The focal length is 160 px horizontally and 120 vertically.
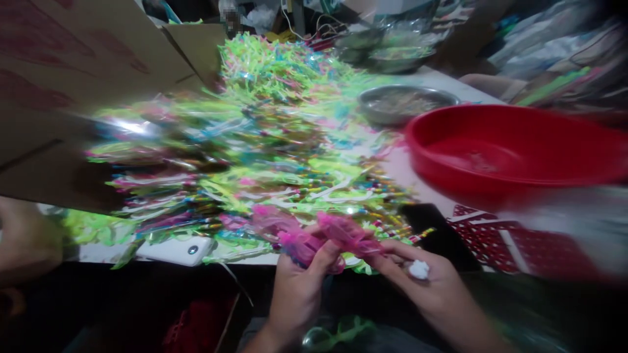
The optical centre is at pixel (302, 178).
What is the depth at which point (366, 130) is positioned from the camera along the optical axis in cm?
61.5

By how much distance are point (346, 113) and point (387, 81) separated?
1.757 ft

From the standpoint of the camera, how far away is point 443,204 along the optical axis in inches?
14.66

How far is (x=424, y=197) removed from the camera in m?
0.391

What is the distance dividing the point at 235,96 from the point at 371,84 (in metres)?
0.744

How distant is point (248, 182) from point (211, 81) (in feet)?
2.807

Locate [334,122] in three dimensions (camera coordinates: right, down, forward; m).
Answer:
(0.138, -0.321, 0.675)

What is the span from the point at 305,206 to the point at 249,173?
14.2cm

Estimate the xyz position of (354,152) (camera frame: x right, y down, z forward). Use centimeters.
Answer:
(17.1, -11.4, 52.0)

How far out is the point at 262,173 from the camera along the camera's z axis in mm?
315

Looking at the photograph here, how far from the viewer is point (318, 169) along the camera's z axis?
0.343m

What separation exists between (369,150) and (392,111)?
9.77 inches

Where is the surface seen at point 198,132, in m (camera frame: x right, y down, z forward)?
(-0.208, -0.119, 0.308)

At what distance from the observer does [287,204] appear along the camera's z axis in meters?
0.313

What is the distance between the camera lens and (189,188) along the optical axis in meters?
0.330

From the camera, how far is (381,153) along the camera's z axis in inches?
20.22

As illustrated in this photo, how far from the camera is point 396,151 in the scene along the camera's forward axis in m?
0.517

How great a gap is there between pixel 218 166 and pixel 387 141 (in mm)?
538
